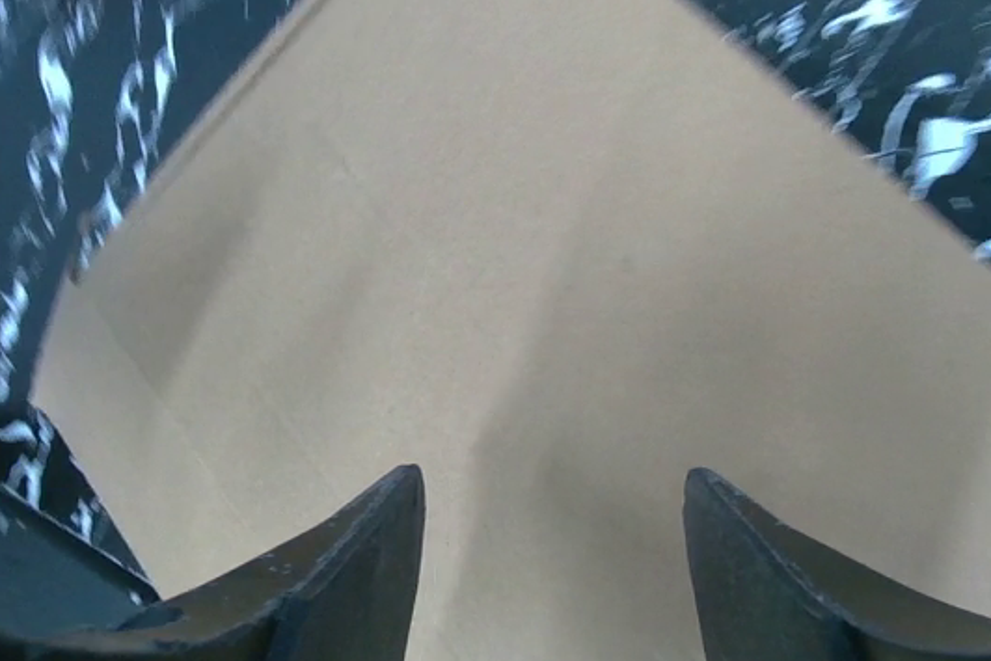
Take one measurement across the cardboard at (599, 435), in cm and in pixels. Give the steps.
Physical span ≈ 16.3 cm
Opposite edges: (410, 653), (850, 148)
Span in the image = √((850 − 410)² + (653 − 148)²) = 670 px
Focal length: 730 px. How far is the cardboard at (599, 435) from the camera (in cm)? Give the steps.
Distance from the camera = focal length × physical span ÷ span in the image = 730 × 16.3 ÷ 670 = 17.8 cm
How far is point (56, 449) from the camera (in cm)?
31.1
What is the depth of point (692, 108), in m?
0.177
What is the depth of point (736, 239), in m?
0.172
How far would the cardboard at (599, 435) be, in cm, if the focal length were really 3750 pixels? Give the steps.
Distance from the camera = focal length × physical span ÷ span in the image = 3750 × 16.3 ÷ 670 = 91.2 cm
